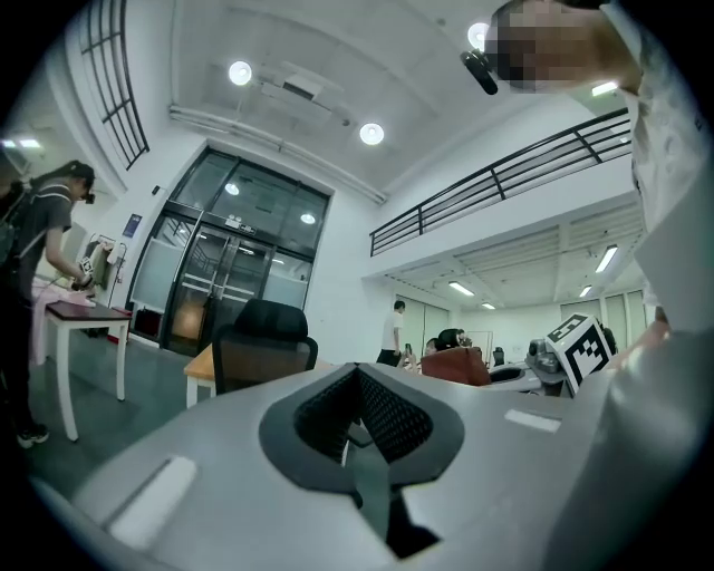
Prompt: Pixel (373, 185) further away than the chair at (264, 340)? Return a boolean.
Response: true

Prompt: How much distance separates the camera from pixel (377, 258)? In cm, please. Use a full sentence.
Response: The depth of pixel (377, 258) is 376.7 cm.

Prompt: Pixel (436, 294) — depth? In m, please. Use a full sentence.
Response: Pixel (436, 294) has a depth from the camera of 5.243 m.

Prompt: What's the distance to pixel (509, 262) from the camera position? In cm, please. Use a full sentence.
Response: The depth of pixel (509, 262) is 258.0 cm.

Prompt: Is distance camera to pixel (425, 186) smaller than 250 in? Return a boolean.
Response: true

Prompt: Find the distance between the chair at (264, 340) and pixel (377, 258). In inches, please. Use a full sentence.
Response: The chair at (264, 340) and pixel (377, 258) sit about 129.7 in from each other.

